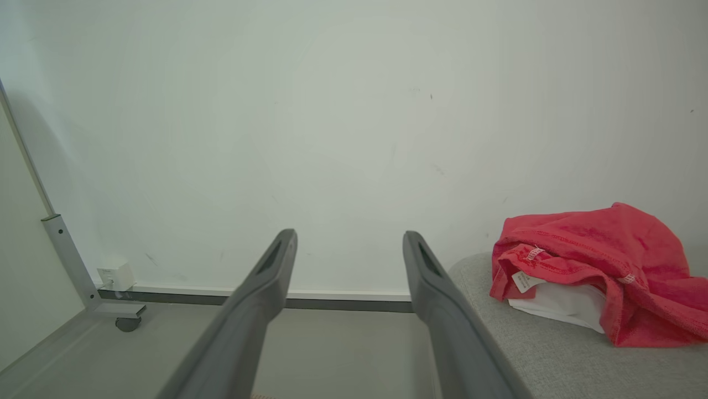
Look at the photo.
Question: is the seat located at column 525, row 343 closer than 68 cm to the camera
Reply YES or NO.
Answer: YES

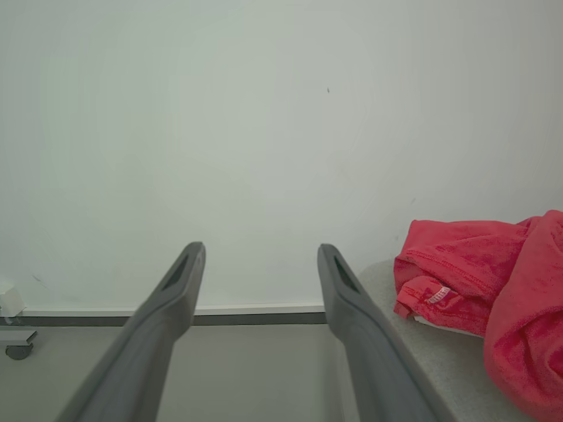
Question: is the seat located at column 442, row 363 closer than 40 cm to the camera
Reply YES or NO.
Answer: YES

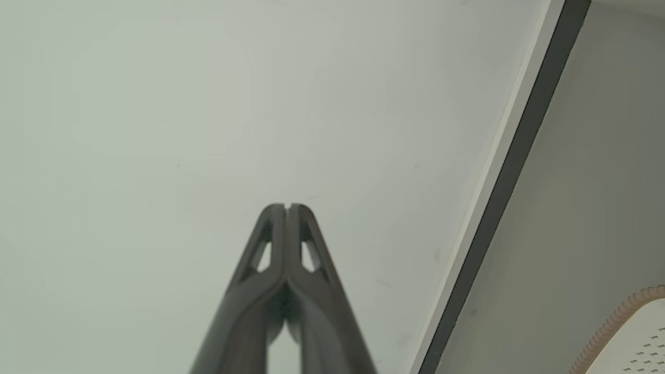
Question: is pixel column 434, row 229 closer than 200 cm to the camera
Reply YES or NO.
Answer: YES

